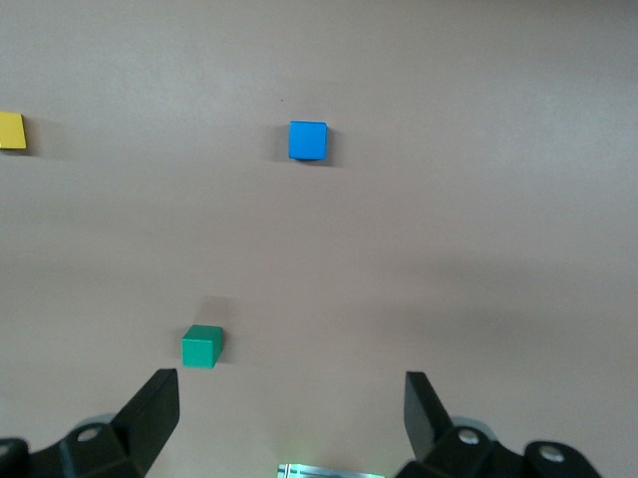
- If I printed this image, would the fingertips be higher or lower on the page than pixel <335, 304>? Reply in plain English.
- In the image, the fingertips appear lower than pixel <335, 304>.
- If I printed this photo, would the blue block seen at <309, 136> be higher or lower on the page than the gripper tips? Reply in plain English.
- In the photo, the blue block seen at <309, 136> appears higher than the gripper tips.
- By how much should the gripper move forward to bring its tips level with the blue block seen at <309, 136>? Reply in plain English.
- The remaining forward travel before the fingers are even with the blue block seen at <309, 136> is 37.8 centimetres.
